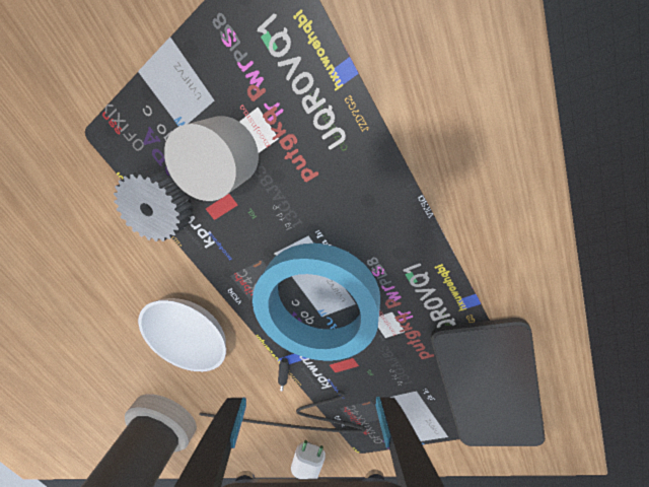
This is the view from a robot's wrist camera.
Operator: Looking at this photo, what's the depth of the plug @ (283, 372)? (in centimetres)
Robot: 31.7 cm.
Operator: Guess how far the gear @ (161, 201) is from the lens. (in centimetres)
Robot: 24.0 cm.
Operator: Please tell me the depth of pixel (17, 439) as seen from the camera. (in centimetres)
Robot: 57.8 cm.
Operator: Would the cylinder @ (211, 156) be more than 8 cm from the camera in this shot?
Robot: Yep.
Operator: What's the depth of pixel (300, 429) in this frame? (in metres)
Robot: 0.379 m.
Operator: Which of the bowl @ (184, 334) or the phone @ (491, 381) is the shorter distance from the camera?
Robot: The phone.
